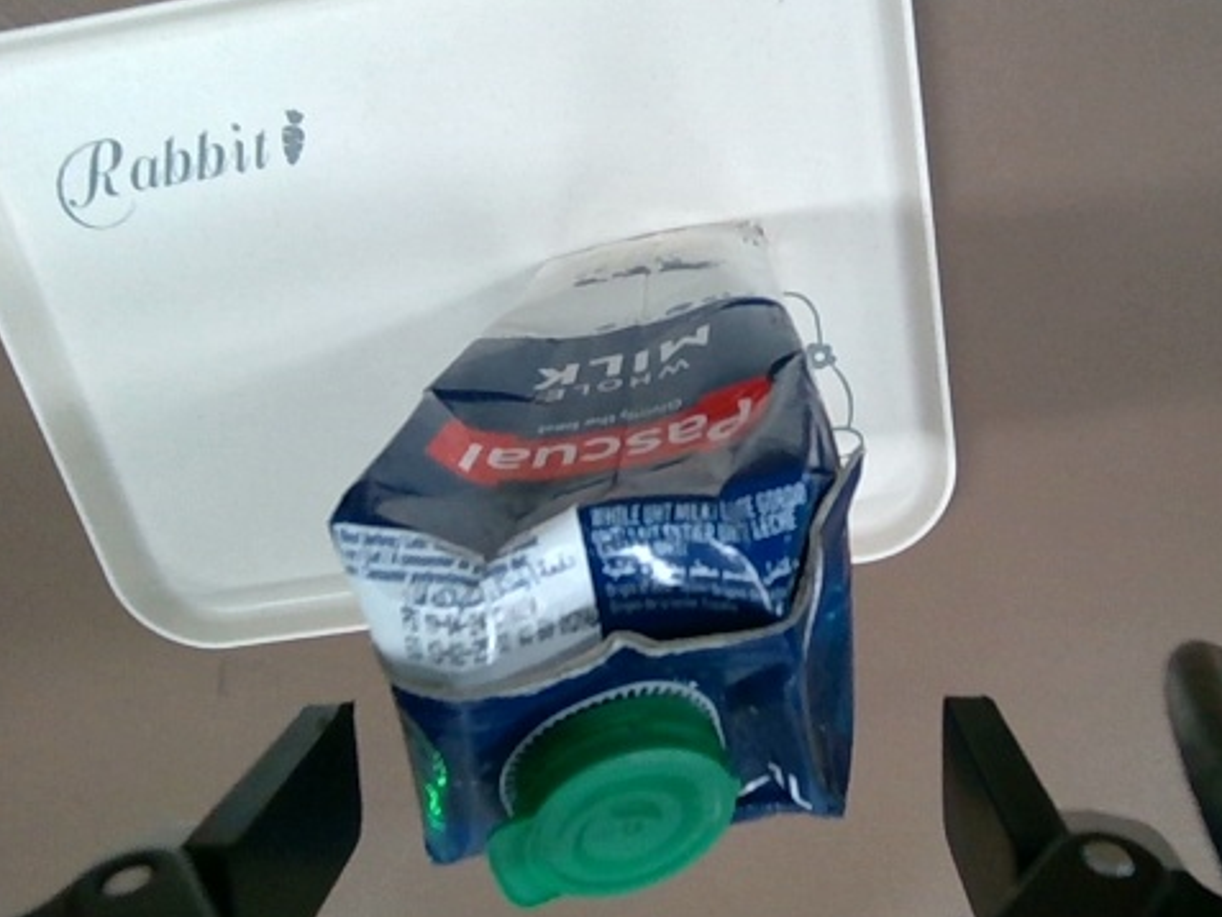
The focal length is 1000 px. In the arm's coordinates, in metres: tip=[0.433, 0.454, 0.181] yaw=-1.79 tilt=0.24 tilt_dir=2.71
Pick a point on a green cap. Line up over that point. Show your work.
Green cap: pixel (613, 815)
Where the gripper would land: (650, 715)
Error right in the picture: about -0.001 m
Error up in the picture: about 0.011 m, ignoring height (the point only appears below the landing spot because of the viewpoint)
Picture right, in the arm's axes = (cos(yaw), sin(yaw)) = (cos(-1.79), sin(-1.79)) = (-0.217, -0.976)
Picture up, in the arm's axes = (-sin(yaw), cos(yaw)) = (0.976, -0.217)
Move = error right * picture right + error up * picture up = -0.001 * (-0.217, -0.976) + 0.011 * (0.976, -0.217) = (0.011, -0.001) m
Target = tip + move = (0.433, 0.454) + (0.011, -0.001) = (0.444, 0.453) m
Distance to move = sqrt(0.011^2 + (-0.001)^2) = 0.011 m
Already lined up (within 0.02 m)? 0.011 < 0.02, so yes
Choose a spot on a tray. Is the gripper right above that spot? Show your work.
Tray: pixel (275, 247)
Where the gripper would land: (650, 715)
Error right in the picture: about -0.137 m
Error up in the picture: about 0.037 m
Picture right, in the arm's axes = (cos(yaw), sin(yaw)) = (cos(-1.79), sin(-1.79)) = (-0.217, -0.976)
Picture up, in the arm's axes = (-sin(yaw), cos(yaw)) = (0.976, -0.217)
Move = error right * picture right + error up * picture up = -0.137 * (-0.217, -0.976) + 0.037 * (0.976, -0.217) = (0.066, 0.126) m
Target = tip + move = (0.433, 0.454) + (0.066, 0.126) = (0.499, 0.580) m
Distance to move = sqrt(0.066^2 + 0.126^2) = 0.142 m
Lined up (within 0.02 m)? 0.142 >= 0.02, so no
